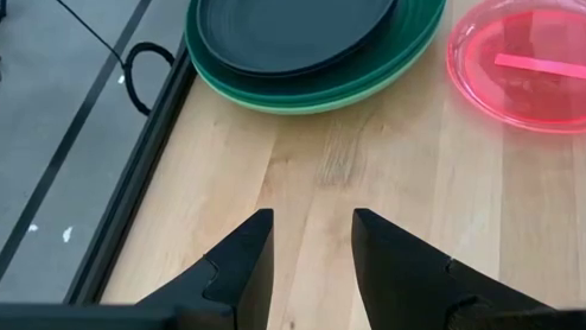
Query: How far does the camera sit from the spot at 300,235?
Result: about 0.318 m
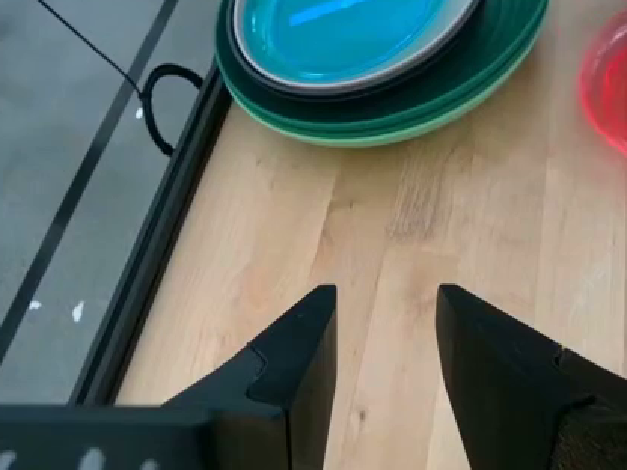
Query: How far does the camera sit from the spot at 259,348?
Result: about 0.075 m
